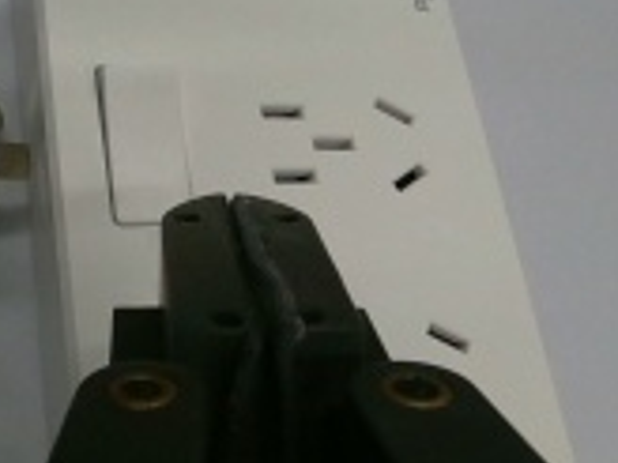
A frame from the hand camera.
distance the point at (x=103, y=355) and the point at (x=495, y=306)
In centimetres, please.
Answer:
7.2 centimetres.
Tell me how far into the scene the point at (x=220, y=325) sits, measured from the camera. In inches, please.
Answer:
3.2 inches.
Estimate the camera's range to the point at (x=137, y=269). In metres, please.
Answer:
0.128 metres.
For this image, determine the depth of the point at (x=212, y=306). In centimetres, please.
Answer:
8.2 centimetres.
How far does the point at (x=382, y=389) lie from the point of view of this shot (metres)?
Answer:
0.076 metres.
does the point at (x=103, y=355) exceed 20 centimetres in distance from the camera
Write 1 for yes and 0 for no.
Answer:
0
